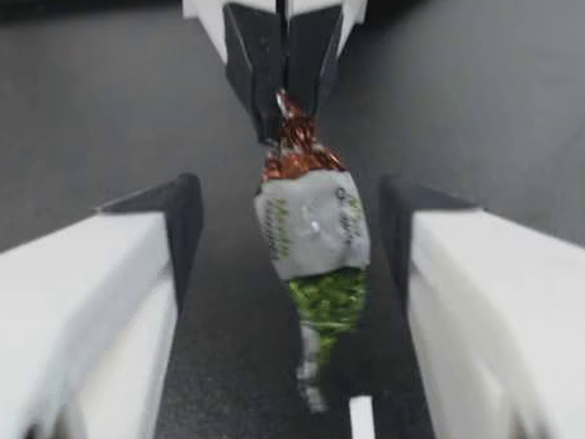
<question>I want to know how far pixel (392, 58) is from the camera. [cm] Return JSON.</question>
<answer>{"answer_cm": 51.4}</answer>
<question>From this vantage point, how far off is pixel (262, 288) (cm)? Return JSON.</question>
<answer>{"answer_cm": 40.4}</answer>
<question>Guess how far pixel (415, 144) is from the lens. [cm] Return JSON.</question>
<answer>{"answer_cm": 46.1}</answer>
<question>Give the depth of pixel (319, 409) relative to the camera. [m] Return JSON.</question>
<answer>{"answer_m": 0.357}</answer>
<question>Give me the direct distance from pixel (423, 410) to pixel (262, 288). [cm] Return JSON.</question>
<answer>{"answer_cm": 10.1}</answer>
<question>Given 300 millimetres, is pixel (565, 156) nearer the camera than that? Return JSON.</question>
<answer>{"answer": false}</answer>
